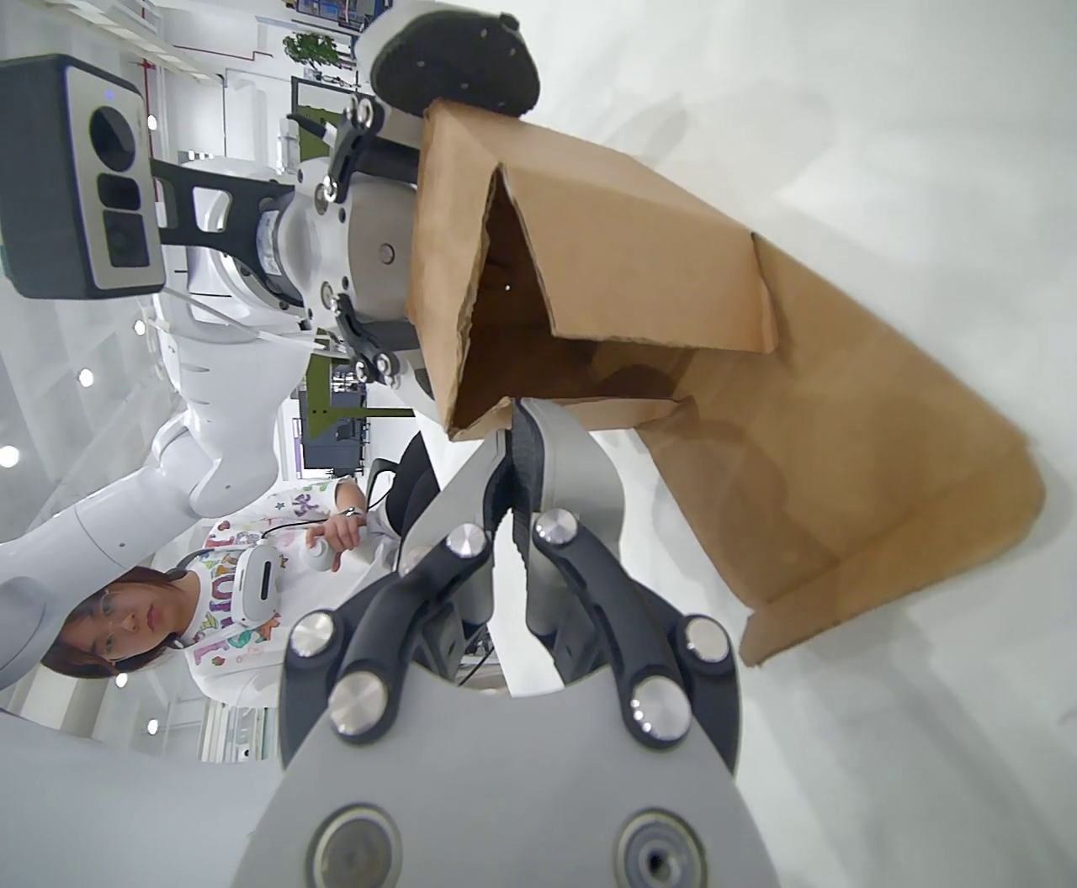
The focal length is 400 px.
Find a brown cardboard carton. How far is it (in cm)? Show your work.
Pixel: (835, 473)
Edge pixels: (419, 189), (932, 582)
Size in pixels = √((932 − 419)² + (582 − 189)²) = 646 px
True size ≈ 16.3 cm
Depth = focal length × true size ÷ size in pixels = 400 × 16.3 ÷ 646 = 10.1 cm
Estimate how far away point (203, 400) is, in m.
0.325
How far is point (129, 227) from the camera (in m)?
0.122
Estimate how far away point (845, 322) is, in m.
0.089
